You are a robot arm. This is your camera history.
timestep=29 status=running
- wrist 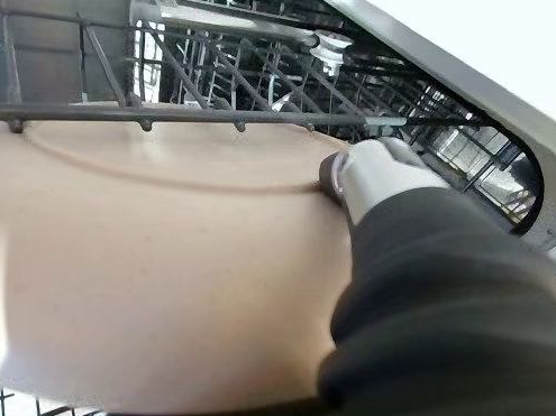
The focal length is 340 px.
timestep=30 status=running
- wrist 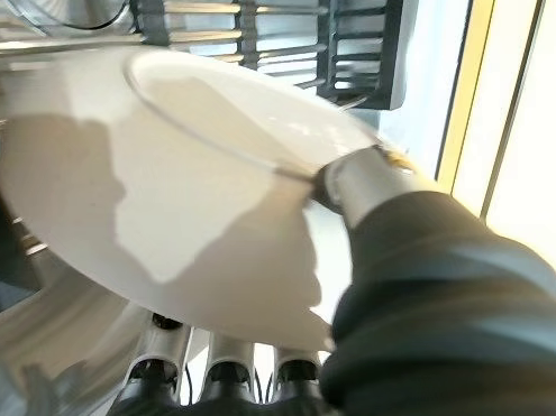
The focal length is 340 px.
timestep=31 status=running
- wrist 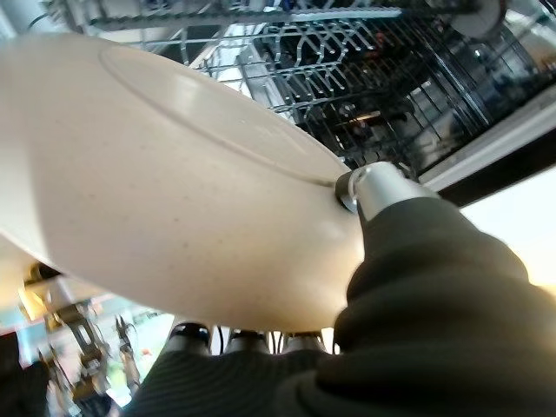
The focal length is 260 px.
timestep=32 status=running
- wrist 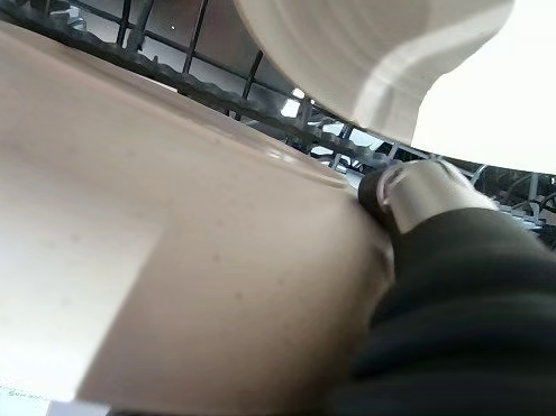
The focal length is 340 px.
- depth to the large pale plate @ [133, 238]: 7.6 centimetres
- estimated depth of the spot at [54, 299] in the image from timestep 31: 214.8 centimetres
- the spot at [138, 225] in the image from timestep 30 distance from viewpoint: 9.0 centimetres
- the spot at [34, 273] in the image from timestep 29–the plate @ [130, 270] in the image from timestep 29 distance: 2.3 centimetres
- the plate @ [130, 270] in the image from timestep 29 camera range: 8.5 centimetres
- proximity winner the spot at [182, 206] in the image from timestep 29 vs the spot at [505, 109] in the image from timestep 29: The spot at [182, 206] in the image from timestep 29
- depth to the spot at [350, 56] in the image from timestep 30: 33.5 centimetres
